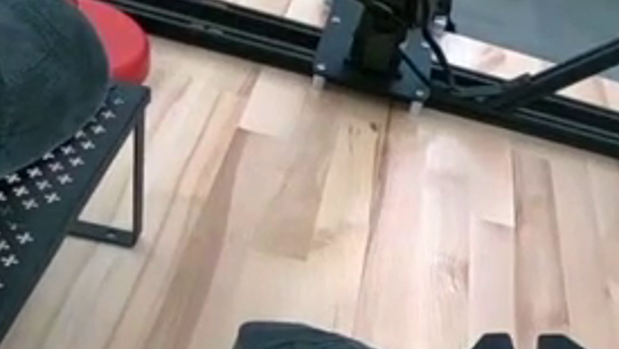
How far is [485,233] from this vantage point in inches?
26.45

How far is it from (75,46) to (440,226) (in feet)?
1.11

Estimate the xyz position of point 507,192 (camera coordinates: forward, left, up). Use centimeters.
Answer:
(72.8, -20.2, -1.7)

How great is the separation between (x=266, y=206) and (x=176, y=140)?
0.11 metres

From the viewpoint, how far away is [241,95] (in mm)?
774

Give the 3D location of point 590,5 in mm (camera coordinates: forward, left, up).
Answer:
(3362, -1331, 812)

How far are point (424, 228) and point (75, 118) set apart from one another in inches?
12.51

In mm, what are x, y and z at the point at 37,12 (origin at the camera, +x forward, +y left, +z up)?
(488, 158, 95)

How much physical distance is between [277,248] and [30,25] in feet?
0.80

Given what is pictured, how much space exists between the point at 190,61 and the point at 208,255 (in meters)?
0.27

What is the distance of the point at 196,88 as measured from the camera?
77.0cm

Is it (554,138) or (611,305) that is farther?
(554,138)

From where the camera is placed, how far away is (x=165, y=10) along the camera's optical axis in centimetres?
84.3

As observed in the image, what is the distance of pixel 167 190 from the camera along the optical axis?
65.0 centimetres

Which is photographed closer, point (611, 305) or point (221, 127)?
point (611, 305)

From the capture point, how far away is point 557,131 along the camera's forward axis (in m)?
0.81

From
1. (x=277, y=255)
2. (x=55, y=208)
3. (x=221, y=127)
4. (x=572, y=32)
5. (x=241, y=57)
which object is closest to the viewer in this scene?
(x=55, y=208)

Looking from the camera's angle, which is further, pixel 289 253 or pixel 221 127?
pixel 221 127

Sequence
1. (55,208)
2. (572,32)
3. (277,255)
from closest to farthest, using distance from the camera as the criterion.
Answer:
(55,208) < (277,255) < (572,32)

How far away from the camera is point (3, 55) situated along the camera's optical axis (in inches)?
17.82

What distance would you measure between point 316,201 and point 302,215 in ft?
0.08

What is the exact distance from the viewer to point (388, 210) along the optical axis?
0.68 meters

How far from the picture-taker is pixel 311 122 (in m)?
0.76
